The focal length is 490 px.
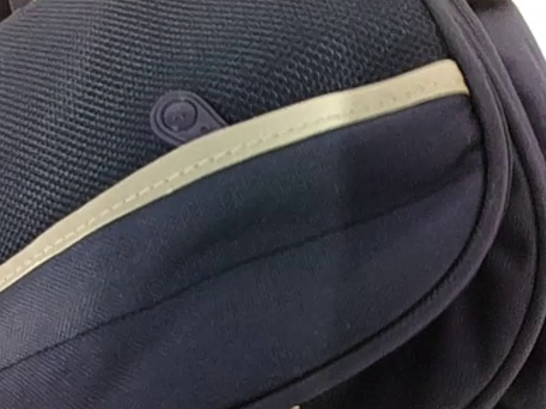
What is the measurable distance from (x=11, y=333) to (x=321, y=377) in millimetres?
79

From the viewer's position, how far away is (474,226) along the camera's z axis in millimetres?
109

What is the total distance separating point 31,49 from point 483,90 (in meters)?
0.13

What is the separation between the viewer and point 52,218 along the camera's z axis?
0.368 feet

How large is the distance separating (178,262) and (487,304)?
3.07 inches

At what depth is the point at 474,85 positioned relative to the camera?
112 millimetres

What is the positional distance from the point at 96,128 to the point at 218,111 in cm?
3.2

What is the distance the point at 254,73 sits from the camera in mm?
114

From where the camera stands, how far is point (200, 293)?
10.9cm

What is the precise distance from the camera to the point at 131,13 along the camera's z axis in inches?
4.91

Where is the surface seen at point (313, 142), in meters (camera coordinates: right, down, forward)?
(0.009, -0.014, 0.108)

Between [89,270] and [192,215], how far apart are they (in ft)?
0.09

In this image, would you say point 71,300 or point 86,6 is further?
point 86,6

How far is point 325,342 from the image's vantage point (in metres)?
0.10

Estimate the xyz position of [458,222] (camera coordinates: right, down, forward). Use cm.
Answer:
(4.4, 0.4, 10.9)

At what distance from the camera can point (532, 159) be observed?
119 millimetres

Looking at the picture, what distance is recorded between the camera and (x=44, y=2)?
0.459 feet

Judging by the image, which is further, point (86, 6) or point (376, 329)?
point (86, 6)

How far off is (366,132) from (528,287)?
0.06m

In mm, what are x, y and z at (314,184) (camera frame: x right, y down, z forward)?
(9, -4, 109)
